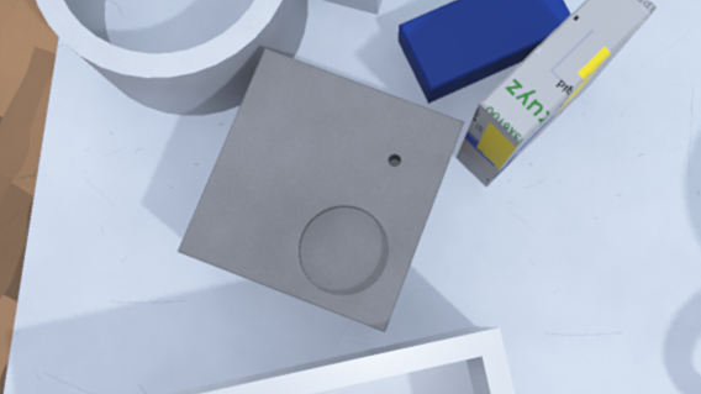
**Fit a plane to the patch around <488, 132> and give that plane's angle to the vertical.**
Approx. 0 degrees

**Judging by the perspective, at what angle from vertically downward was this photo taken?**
Approx. 10 degrees

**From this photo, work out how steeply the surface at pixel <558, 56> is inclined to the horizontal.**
Approx. 0 degrees

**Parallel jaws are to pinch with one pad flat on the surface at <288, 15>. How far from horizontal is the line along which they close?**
Approx. 0 degrees

